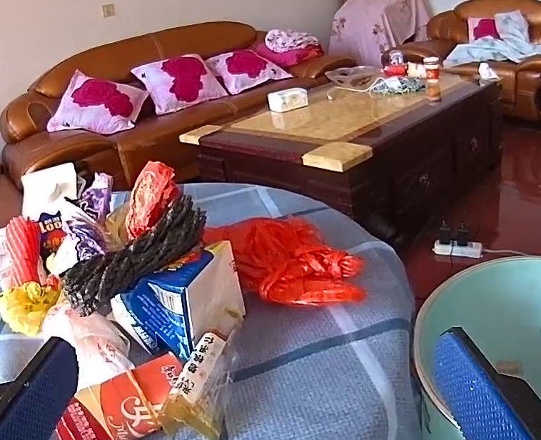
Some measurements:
The point at (407,372): more than 2 feet from the lens or not? (yes/no) -> no
Find the depth of the point at (134,426). -> Relative to the camera, the point at (134,426) sits at a depth of 0.8 feet.
If I'm looking through this camera, how far away is the point at (478,53)? -> The photo places the point at (478,53) at a depth of 8.4 feet.
